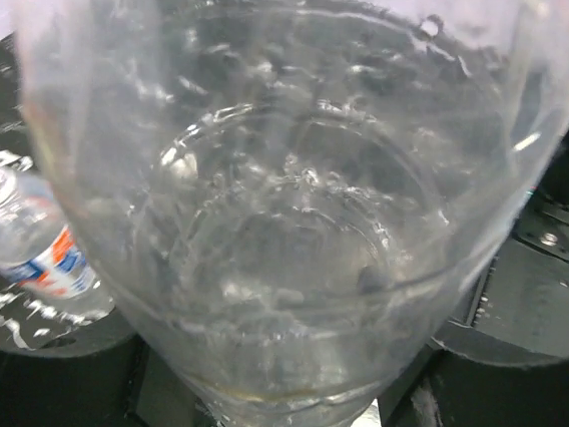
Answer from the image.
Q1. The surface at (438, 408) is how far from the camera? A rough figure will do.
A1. 7 cm

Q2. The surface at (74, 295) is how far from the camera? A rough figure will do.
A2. 32 cm

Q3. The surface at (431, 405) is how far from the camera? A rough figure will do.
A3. 7 cm

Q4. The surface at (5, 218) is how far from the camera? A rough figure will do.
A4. 25 cm

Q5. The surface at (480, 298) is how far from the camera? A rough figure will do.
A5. 42 cm

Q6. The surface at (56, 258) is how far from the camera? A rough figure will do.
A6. 28 cm

